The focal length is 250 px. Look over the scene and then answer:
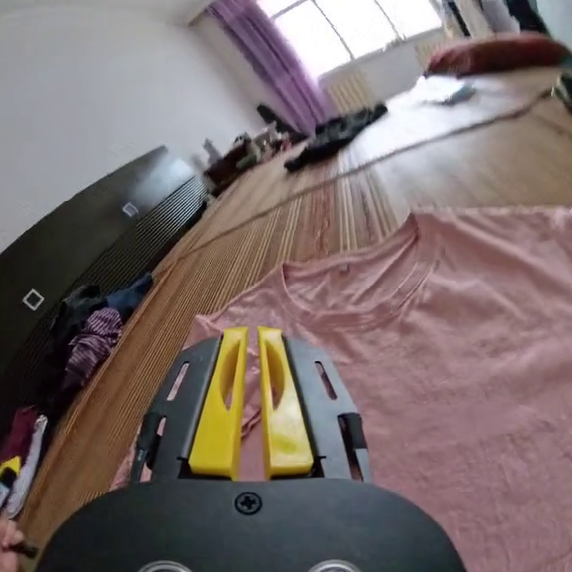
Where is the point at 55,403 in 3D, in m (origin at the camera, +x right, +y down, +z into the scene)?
(-0.840, 0.430, 0.626)

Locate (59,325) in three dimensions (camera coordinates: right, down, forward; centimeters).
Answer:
(-86.4, 14.2, 72.7)

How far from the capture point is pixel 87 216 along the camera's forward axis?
1194 millimetres

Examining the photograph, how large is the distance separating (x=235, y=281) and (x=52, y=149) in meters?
1.69

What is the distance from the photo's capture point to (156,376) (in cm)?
46.5

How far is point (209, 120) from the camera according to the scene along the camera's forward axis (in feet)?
8.15

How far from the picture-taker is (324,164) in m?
0.90

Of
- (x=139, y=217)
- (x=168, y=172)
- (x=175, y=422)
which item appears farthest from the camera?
(x=168, y=172)

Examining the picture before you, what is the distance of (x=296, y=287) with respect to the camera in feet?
1.42

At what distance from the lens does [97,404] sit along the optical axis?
50.6 centimetres

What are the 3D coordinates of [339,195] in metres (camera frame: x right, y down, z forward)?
(0.138, -0.226, 0.619)

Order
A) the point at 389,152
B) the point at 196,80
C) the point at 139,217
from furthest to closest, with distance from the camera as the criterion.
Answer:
the point at 196,80 → the point at 139,217 → the point at 389,152

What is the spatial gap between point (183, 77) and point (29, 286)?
9.546ft

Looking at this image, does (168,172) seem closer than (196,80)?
Yes

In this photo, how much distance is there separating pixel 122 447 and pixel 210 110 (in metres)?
3.30

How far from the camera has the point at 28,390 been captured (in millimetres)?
705

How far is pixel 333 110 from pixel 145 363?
13.496 feet

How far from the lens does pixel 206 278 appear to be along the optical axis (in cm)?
68.6

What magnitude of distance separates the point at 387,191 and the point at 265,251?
0.31 meters

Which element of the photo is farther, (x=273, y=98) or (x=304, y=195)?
(x=273, y=98)

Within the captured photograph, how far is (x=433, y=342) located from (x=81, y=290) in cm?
120.2

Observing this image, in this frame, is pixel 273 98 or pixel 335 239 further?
pixel 273 98

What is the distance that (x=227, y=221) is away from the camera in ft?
3.34
